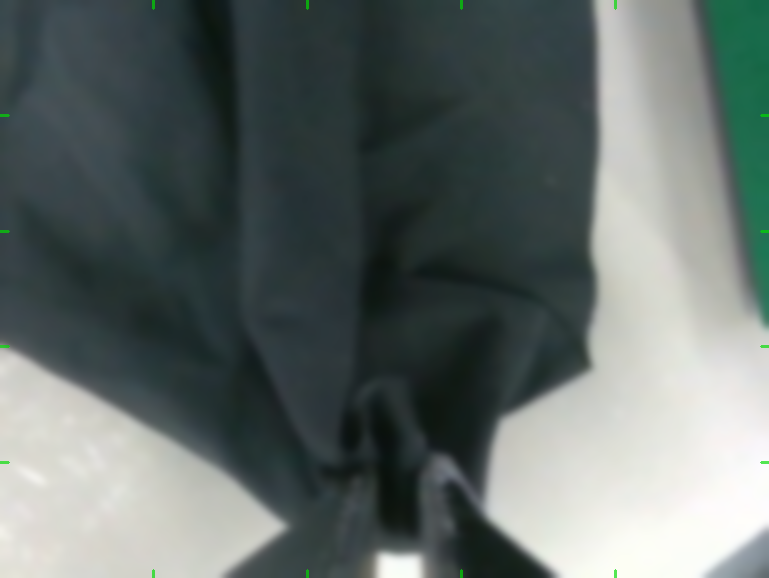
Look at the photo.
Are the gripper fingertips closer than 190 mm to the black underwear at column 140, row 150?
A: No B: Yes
B
